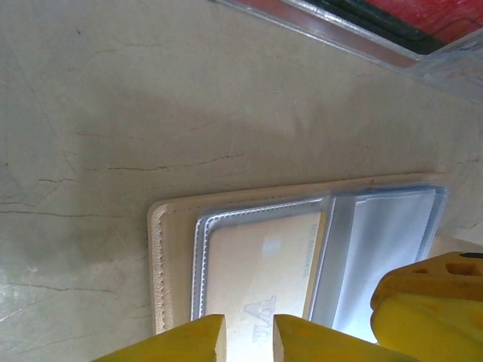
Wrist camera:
[INFO] the pale blue pocket at (379, 248) depth (from camera): 173 mm.
[INFO] the pale blue pocket at (379, 248) left/right of gripper: Right.
